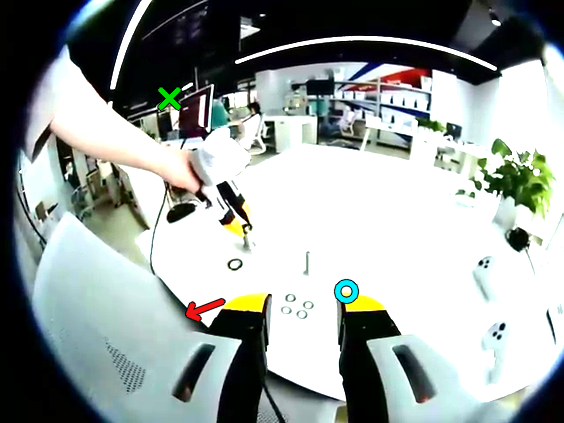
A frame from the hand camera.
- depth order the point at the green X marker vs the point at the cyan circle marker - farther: the point at the green X marker
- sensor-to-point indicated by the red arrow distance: 26.4 centimeters
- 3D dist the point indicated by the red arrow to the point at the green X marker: 644.2 centimeters
